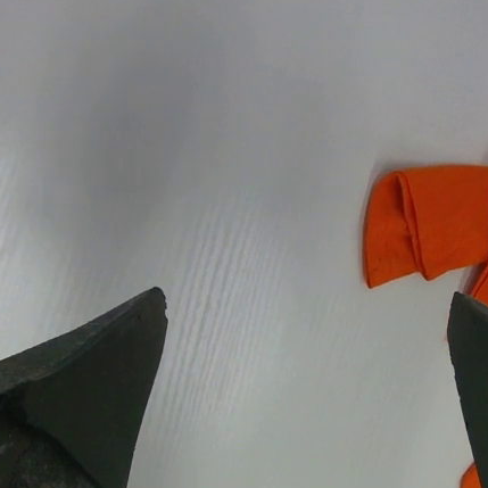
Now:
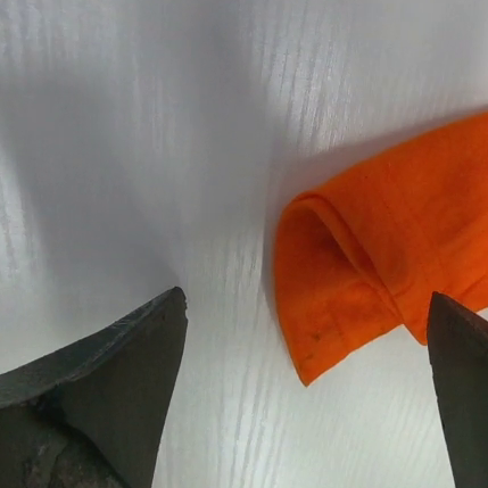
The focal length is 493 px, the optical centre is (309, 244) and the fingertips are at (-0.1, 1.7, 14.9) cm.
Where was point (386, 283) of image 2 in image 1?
[420, 231]
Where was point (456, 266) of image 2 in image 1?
[448, 235]
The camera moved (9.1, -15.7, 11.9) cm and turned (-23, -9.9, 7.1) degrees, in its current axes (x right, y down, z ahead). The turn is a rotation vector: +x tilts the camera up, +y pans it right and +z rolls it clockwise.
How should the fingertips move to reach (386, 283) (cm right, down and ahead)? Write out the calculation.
Match in image 1: (420, 231)
Lens distortion: small
Corrected for the turn = (420, 231) rotated by (23, 9.9, -7.1) degrees = (516, -11)
Shift in y = -11 − 283 = -294 px
Pixels from centre = -11 − 244 = -255 px
Depth = (focal length × move down − pixels from centre × move ahead) ÷ shift = (493 × (-15.7) − (-255) × 11.9) ÷ (-294) = (-7740.1 − (-3034.5)) ÷ (-294) = -4705.6 ÷ (-294) = 16.0 cm
Right of the camera = (x − centre x) × depth ÷ focal length = (386 − 309) × 16.0 ÷ 493 = 2.5 cm
Down from the camera = (y − centre y) × depth ÷ focal length = (283 − 244) × 16.0 ÷ 493 = 1.3 cm
From the fingertips = (right, down, depth) − fingertips = (2.5, 1.3, 16.0) − (-0.1, 1.7, 14.9) = (2.6, -0.4, 1.1) cm
Is that point where the fingertips would close? maybe
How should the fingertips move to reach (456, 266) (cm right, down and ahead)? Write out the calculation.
Match in image 1: (448, 235)
Lens distortion: small
Corrected for the turn = (448, 235) rotated by (23, 9.9, -7.1) degrees = (551, -12)
Shift in y = -12 − 266 = -278 px
Pixels from centre = -12 − 244 = -256 px
Depth = (focal length × move down − pixels from centre × move ahead) ÷ shift = (493 × (-15.7) − (-256) × 11.9) ÷ (-278) = (-7740.1 − (-3046.4)) ÷ (-278) = -4693.7 ÷ (-278) = 16.9 cm
Right of the camera = (x − centre x) × depth ÷ focal length = (456 − 309) × 16.9 ÷ 493 = 5.0 cm
Down from the camera = (y − centre y) × depth ÷ focal length = (266 − 244) × 16.9 ÷ 493 = 0.8 cm
From the fingertips = (right, down, depth) − fingertips = (5.0, 0.8, 16.9) − (-0.1, 1.7, 14.9) = (5.1, -0.9, 2.0) cm
Is that point where the fingertips would close? no
